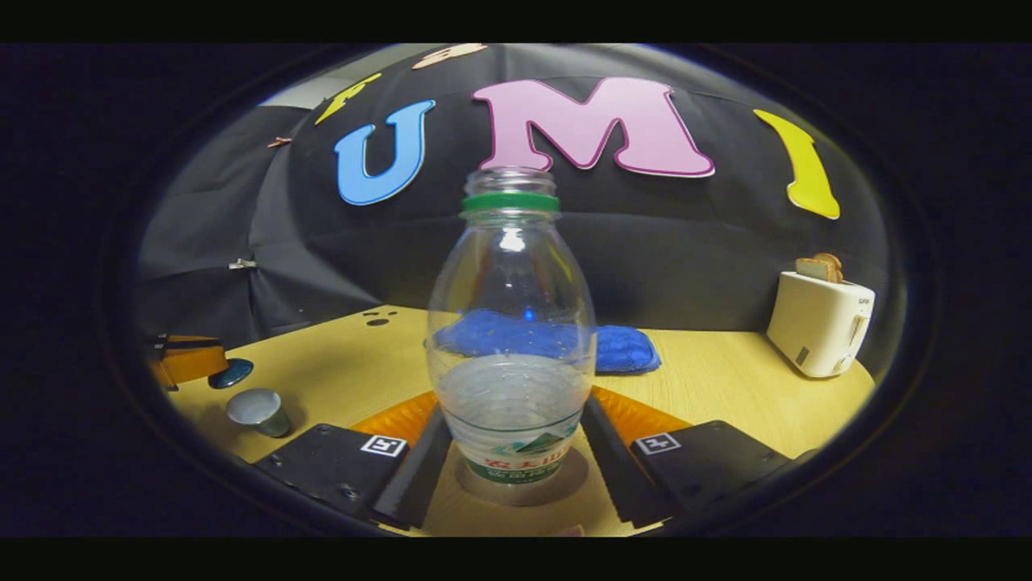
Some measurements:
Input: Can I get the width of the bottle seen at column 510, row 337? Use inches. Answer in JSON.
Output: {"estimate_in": 2.5}
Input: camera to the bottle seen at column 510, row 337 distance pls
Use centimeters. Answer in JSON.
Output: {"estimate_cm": 8.8}
